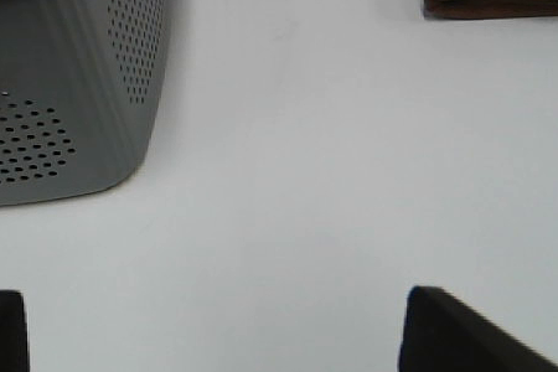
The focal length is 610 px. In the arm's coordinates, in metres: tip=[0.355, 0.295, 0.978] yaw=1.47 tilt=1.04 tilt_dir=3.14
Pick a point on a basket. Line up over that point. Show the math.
Basket: pixel (56, 86)
Where the gripper would land: below the image
Error right in the image: about -0.116 m
Error up in the image: about 0.226 m
Image right, in the arm's axes = (cos(yaw), sin(yaw)) = (cos(1.47), sin(1.47)) = (0.101, 0.995)
Image up, in the arm's axes = (-sin(yaw), cos(yaw)) = (-0.995, 0.101)
Move = error right * image right + error up * image up = -0.116 * (0.101, 0.995) + 0.226 * (-0.995, 0.101) = (-0.237, -0.093) m
Goal = tip + move = (0.355, 0.295) + (-0.237, -0.093) = (0.118, 0.202) m
Distance to move = sqrt((-0.237)^2 + (-0.093)^2) = 0.255 m
Already lined up (within 0.02 m)? 0.255 >= 0.02, so no
